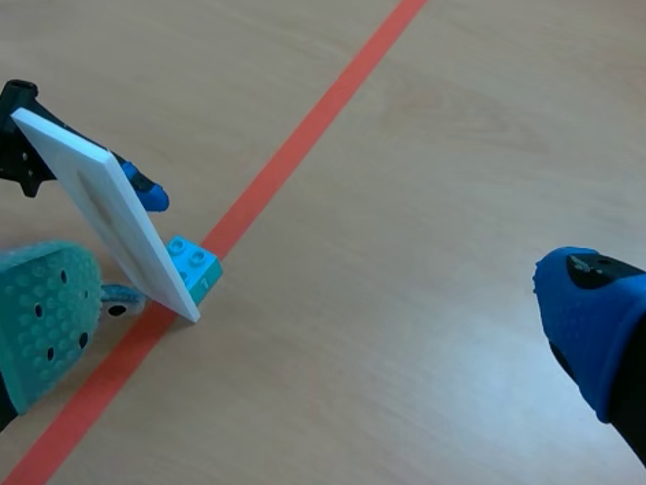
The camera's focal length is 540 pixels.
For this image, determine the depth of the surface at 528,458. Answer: The camera is separated from the surface at 528,458 by 281 millimetres.
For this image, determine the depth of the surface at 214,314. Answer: The camera is separated from the surface at 214,314 by 340 millimetres.
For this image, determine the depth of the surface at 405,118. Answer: The camera is separated from the surface at 405,118 by 414 millimetres.
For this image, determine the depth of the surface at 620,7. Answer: The camera is separated from the surface at 620,7 by 467 millimetres.
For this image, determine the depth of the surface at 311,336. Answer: The camera is separated from the surface at 311,336 by 329 millimetres.
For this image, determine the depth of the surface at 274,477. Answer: The camera is separated from the surface at 274,477 by 288 millimetres.
